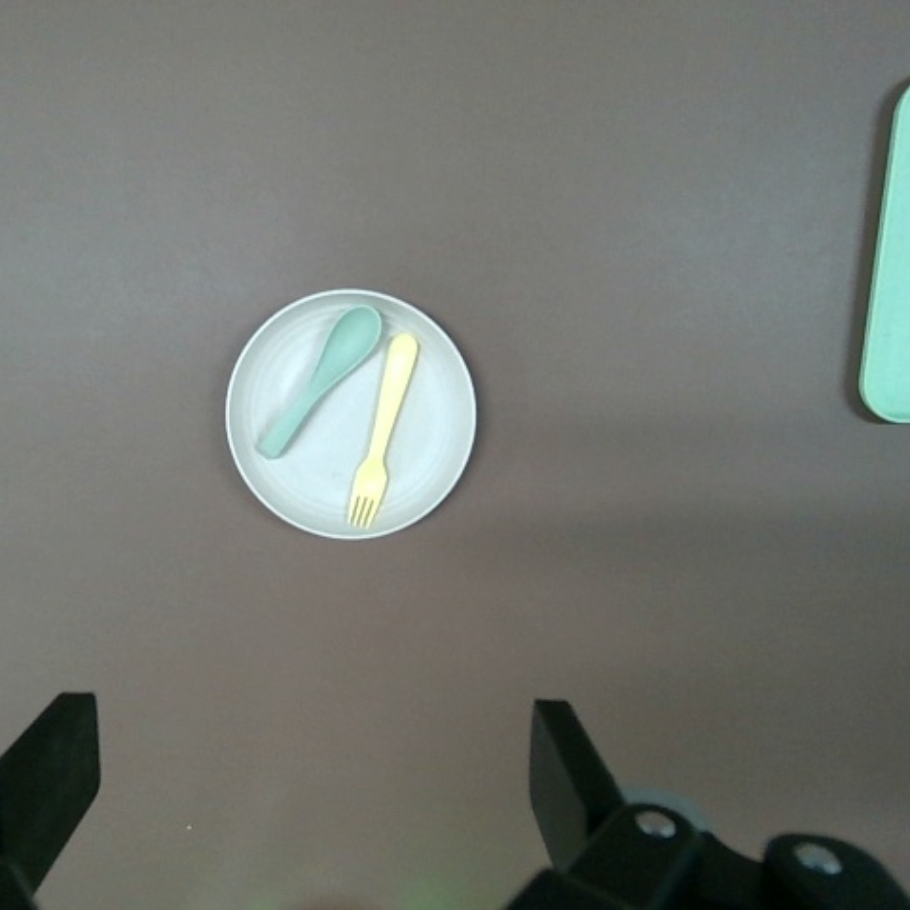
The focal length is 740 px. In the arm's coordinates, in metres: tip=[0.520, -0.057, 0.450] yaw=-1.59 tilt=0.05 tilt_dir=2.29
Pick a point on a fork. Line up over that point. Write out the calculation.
Fork: pixel (370, 478)
Where the gripper would land: (370, 472)
Error right in the image ≈ 0.000 m
Error up in the image ≈ -0.005 m
Image right, in the arm's axes = (cos(yaw), sin(yaw)) = (cos(-1.59), sin(-1.59)) = (-0.019, -1.000)
Image up, in the arm's axes = (-sin(yaw), cos(yaw)) = (1.000, -0.019)
Move = error right · image right + error up · image up = 0.000 · (-0.019, -1.000) + (-0.005) · (1.000, -0.019) = (-0.005, 0.000) m
Goal = tip + move = (0.520, -0.057) + (-0.005, 0.000) = (0.515, -0.057) m
Distance to move = √((-0.005)² + 0.000²) = 0.005 m
Lined up before moving (within 0.02 m)? 0.005 < 0.02, so yes
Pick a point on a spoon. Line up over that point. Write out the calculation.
Spoon: pixel (353, 336)
Where the gripper would land: (370, 472)
Error right in the image ≈ -0.011 m
Error up in the image ≈ 0.110 m
Image right, in the arm's axes = (cos(yaw), sin(yaw)) = (cos(-1.59), sin(-1.59)) = (-0.019, -1.000)
Image up, in the arm's axes = (-sin(yaw), cos(yaw)) = (1.000, -0.019)
Move = error right · image right + error up · image up = -0.011 · (-0.019, -1.000) + 0.110 · (1.000, -0.019) = (0.110, 0.009) m
Goal = tip + move = (0.520, -0.057) + (0.110, 0.009) = (0.630, -0.048) m
Distance to move = √(0.110² + 0.009²) = 0.110 m
Lined up before moving (within 0.02 m)? 0.110 ≥ 0.02, so no
